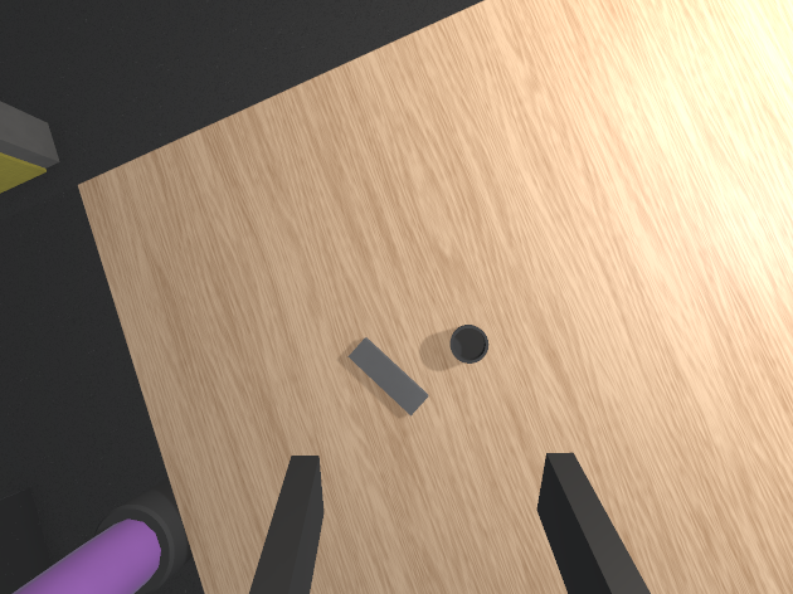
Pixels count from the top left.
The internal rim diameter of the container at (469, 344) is 1.2 in.
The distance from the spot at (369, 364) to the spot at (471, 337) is 4.0 in.
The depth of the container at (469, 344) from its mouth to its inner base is 0.7 in.
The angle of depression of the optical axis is 82 deg.
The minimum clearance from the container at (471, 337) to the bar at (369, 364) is 1.8 in.
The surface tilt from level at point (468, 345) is 0 deg.
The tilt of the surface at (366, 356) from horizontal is 0 deg.
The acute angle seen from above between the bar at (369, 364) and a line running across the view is 42 deg.
